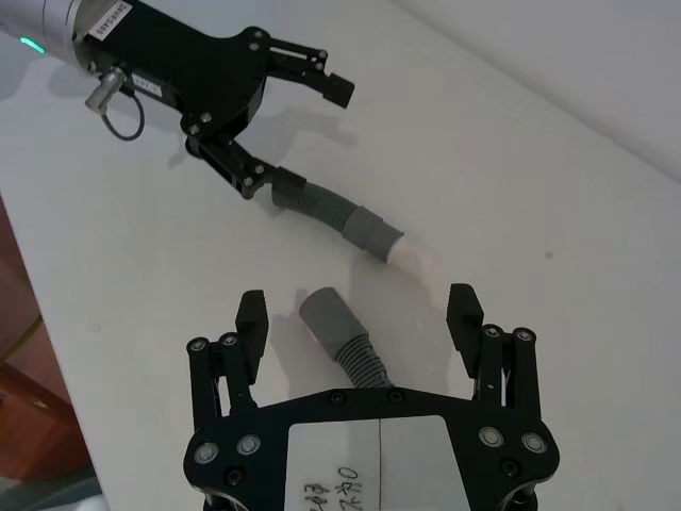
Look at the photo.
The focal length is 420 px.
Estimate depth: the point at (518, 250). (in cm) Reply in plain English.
The estimated depth of the point at (518, 250) from the camera is 29.4cm.

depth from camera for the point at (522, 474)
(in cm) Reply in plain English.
Seen from the camera, the point at (522, 474) lies at a depth of 9.6cm.

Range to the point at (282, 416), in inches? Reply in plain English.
The depth of the point at (282, 416) is 4.4in.

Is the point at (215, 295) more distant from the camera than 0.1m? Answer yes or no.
Yes

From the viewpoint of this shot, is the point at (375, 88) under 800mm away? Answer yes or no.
Yes

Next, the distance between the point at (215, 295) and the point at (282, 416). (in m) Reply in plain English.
The straight-line distance between the point at (215, 295) and the point at (282, 416) is 0.183m.

